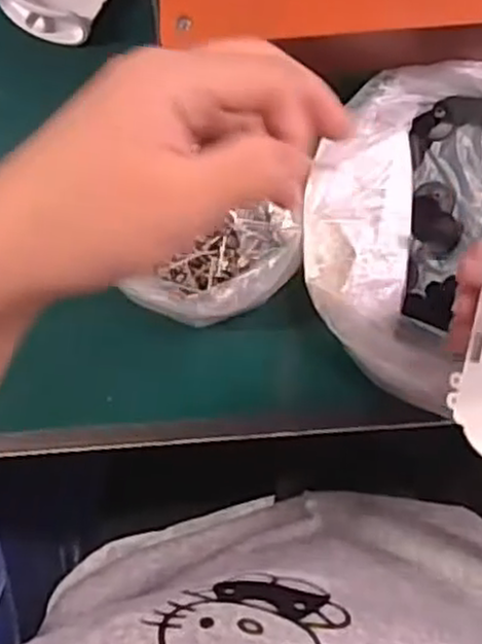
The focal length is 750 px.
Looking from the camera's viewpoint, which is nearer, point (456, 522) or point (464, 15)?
point (464, 15)

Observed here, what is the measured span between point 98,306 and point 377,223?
0.447 ft

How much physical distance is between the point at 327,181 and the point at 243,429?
12.2 cm

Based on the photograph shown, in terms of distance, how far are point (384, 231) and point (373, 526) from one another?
148 millimetres

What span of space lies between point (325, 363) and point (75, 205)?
0.594 ft

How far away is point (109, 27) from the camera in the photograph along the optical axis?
0.384 metres

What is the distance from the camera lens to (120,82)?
21.0 centimetres

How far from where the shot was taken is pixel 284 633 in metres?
0.259

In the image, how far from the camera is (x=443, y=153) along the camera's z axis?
35.8 centimetres

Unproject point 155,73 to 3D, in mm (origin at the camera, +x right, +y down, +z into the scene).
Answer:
(-25, -72, 211)

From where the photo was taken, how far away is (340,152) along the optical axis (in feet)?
1.083

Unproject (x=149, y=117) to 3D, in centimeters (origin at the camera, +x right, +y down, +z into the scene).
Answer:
(-2.6, -5.9, 21.1)

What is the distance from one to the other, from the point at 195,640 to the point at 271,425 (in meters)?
0.126

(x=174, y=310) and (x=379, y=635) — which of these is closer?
(x=379, y=635)

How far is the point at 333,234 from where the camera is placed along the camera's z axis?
0.330 m

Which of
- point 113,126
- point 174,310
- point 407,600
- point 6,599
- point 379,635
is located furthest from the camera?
point 6,599

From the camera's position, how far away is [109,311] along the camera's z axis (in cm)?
36.3

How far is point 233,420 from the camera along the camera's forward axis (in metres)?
0.364

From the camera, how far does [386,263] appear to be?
331 mm

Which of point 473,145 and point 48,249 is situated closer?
point 48,249

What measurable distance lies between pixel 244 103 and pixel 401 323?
0.151 m

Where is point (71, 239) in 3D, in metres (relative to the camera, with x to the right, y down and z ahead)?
(-0.047, -0.024, 0.214)

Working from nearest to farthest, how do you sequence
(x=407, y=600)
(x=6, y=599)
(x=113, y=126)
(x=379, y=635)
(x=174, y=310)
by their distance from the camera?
(x=113, y=126), (x=379, y=635), (x=407, y=600), (x=174, y=310), (x=6, y=599)
